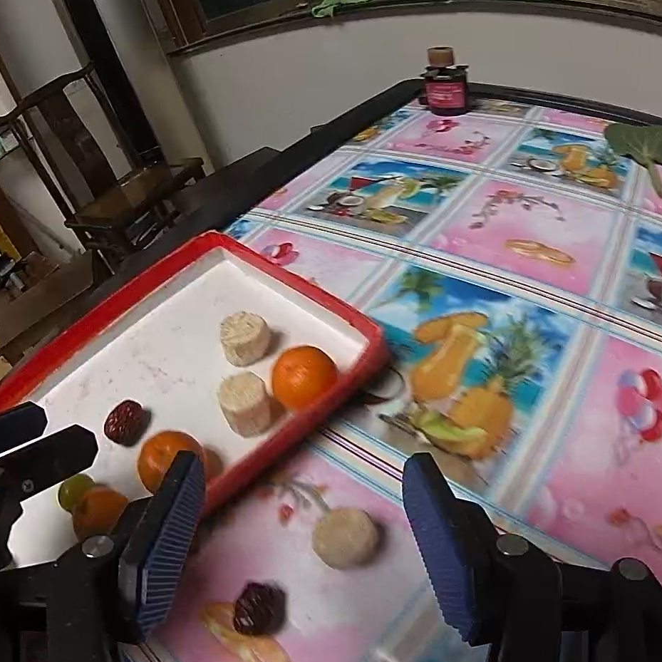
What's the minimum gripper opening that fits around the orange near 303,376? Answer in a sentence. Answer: It measures about 34 millimeters.
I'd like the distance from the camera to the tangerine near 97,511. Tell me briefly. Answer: Depth: 193 millimeters.
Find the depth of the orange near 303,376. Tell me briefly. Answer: Estimated at 221 millimeters.
